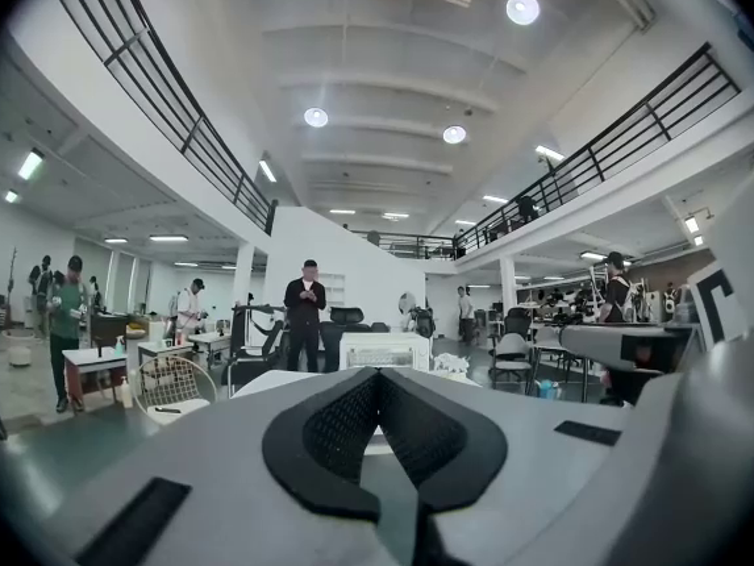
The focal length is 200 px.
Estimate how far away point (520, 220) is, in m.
4.563
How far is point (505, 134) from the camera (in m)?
4.230
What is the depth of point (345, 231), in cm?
513.8
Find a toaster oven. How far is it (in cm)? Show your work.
Location: (384, 353)
Endpoints: (339, 349), (429, 352)
Size in pixels = sqrt((429 - 339)**2 + (352 - 349)**2) = 90 px
Actual size ~ 43.8 cm
Depth = focal length * actual size / size in pixels = 200 * 43.8 / 90 = 97.3 cm
